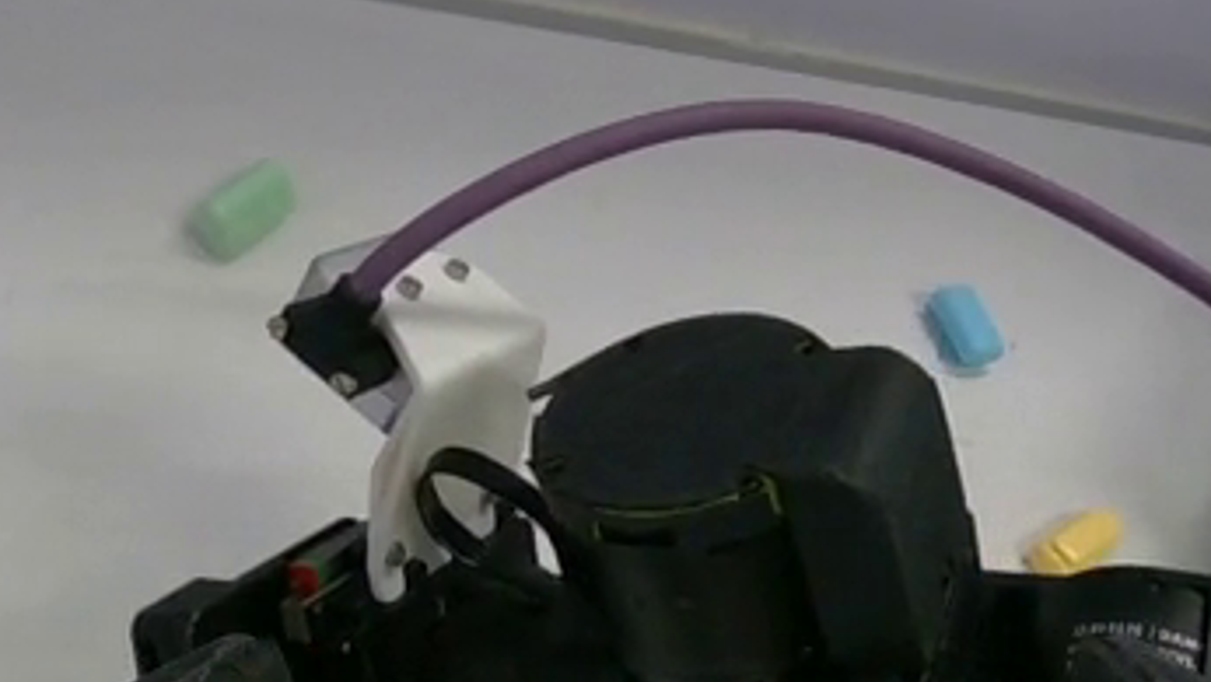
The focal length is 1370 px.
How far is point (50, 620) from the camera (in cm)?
41.4
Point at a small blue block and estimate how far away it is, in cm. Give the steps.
Pixel: (964, 327)
Edges: (942, 287), (983, 368)
Size in pixels = sqrt((983 - 942)^2 + (368 - 287)^2) = 91 px
Physical size: about 4.4 cm
Depth = focal length * physical size / size in pixels = 1370 * 4.4 / 91 = 66.2 cm
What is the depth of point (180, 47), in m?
0.568
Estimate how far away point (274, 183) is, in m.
0.521
